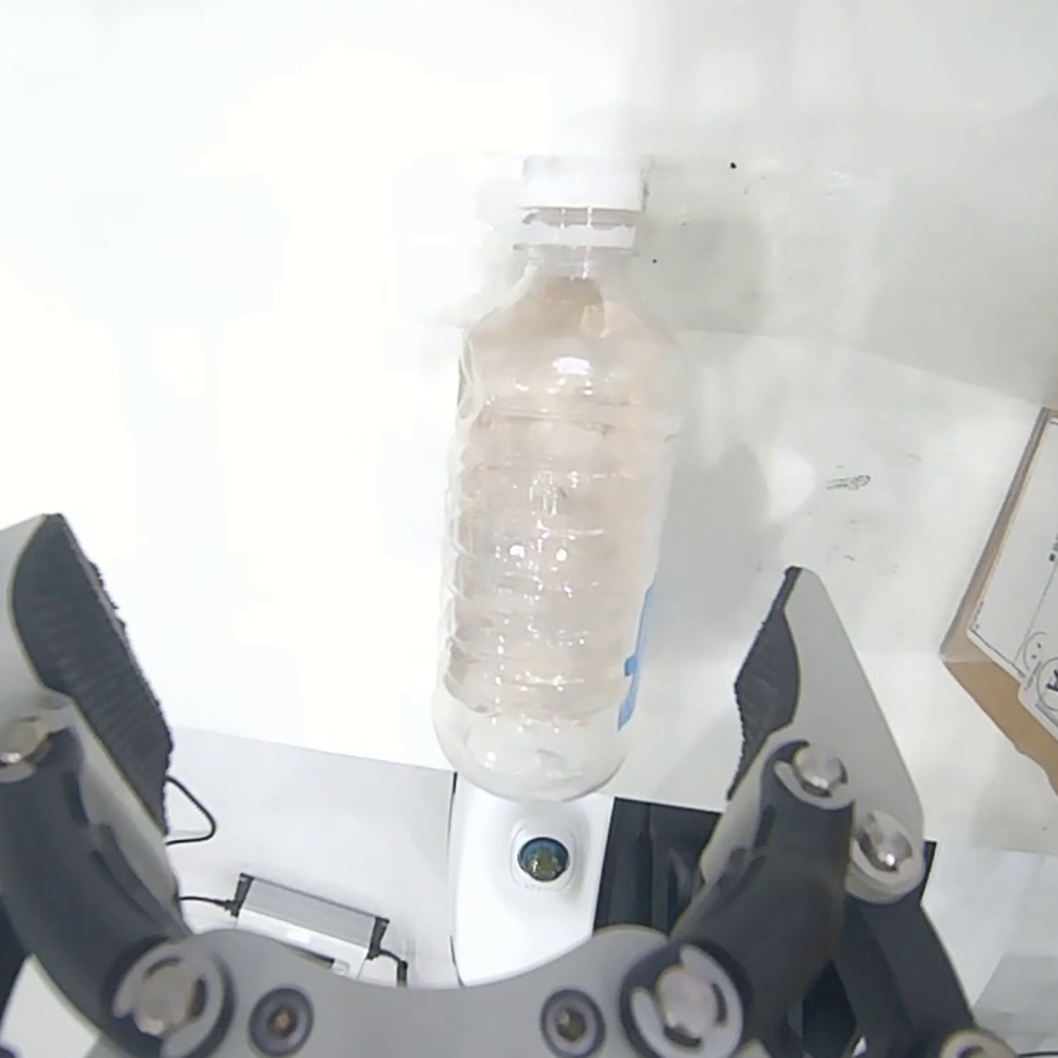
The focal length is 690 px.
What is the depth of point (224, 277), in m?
0.218
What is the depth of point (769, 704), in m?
0.104
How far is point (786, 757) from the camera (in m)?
0.087
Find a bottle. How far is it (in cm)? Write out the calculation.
Location: (568, 383)
Edge pixels: (529, 801), (593, 162)
Span in the image = sqrt((593 - 529)^2 + (801 - 162)^2) = 642 px
Physical span: about 17.4 cm
Depth = focal length * physical span / span in the image = 690 * 17.4 / 642 = 18.7 cm
